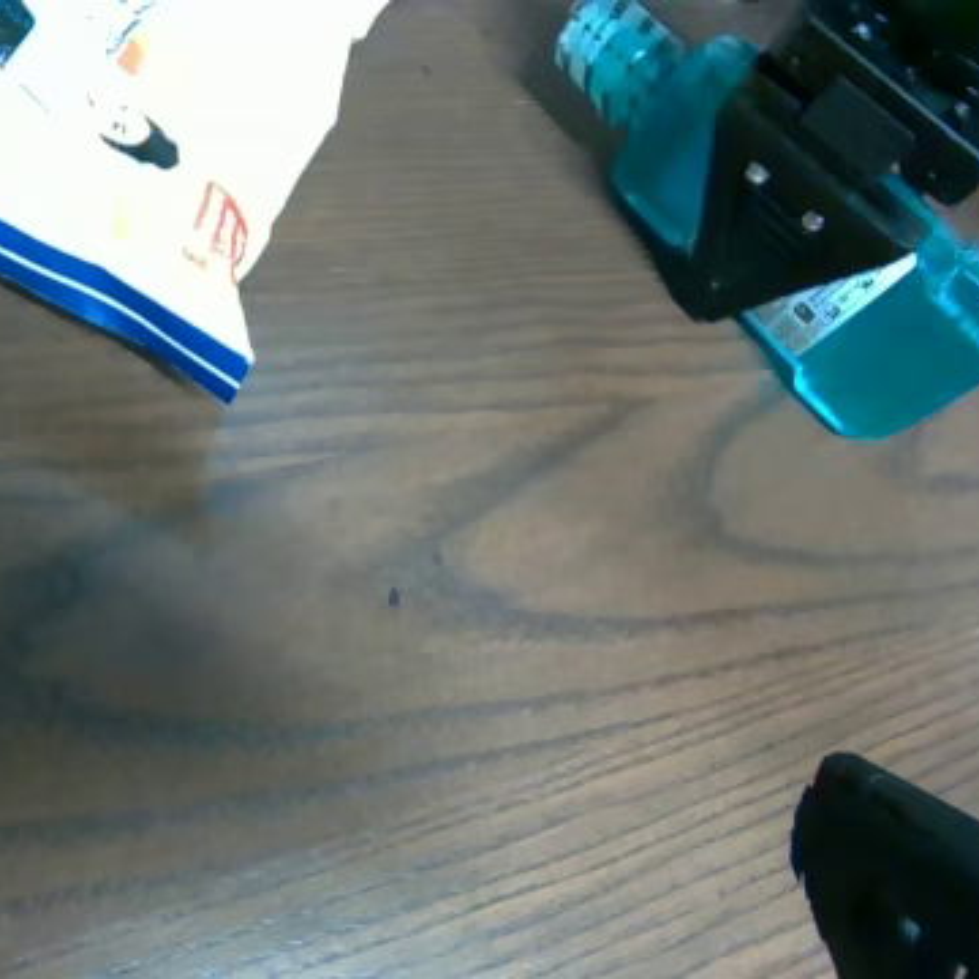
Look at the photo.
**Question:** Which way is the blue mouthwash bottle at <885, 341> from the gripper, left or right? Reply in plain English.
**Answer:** To center on the blue mouthwash bottle at <885, 341>, the arm must translate right.

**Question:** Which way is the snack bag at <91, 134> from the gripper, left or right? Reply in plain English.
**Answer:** To center on the snack bag at <91, 134>, the arm must translate left.

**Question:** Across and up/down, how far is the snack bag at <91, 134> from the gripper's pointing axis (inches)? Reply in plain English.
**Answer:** In the end effector's frame, pointing the fingers straight at the snack bag at <91, 134> calls for a shift of 2 in to the left and 2 in up.

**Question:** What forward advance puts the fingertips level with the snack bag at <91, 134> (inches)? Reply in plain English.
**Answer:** For the fingertips to be even with the snack bag at <91, 134>, the arm must advance 5 in.

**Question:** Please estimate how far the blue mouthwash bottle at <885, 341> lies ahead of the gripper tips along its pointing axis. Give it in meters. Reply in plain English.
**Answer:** For the fingertips to be even with the blue mouthwash bottle at <885, 341>, the arm must advance 0.20 m.

